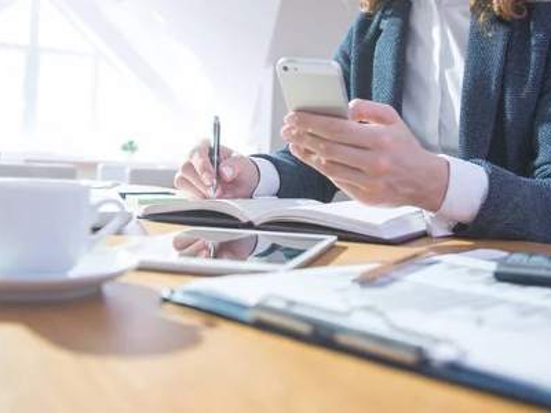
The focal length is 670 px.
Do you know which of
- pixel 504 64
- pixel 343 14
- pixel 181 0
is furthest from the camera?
pixel 181 0

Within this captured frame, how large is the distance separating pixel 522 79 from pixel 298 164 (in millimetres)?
434

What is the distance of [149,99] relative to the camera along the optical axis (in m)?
6.03

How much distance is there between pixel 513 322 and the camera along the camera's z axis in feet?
1.29

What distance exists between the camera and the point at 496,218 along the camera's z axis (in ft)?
2.74

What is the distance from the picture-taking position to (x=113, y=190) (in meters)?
1.34

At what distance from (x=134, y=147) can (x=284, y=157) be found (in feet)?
15.3

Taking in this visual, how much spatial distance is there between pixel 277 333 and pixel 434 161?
445 millimetres

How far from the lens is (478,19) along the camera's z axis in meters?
1.15

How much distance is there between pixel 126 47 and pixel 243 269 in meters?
5.51

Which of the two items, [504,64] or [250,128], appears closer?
[504,64]

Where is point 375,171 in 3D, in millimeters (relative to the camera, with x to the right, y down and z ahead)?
(109, -38, 738)

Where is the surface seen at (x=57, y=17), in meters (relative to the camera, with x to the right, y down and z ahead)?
(-1.94, -1.68, 5.81)

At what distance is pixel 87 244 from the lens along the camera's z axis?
18.5 inches

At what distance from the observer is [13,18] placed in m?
5.62

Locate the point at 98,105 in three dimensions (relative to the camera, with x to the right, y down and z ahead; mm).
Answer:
(-1610, -922, 5967)

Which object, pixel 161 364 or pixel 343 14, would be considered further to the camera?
pixel 343 14

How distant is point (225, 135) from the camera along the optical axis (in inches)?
206

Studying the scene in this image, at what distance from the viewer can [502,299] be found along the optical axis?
0.46m

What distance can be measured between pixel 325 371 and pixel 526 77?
2.97ft

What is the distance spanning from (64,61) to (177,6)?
6.12ft

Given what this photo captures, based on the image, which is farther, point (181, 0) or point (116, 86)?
point (116, 86)

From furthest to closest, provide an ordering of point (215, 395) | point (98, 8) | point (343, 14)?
point (98, 8)
point (343, 14)
point (215, 395)
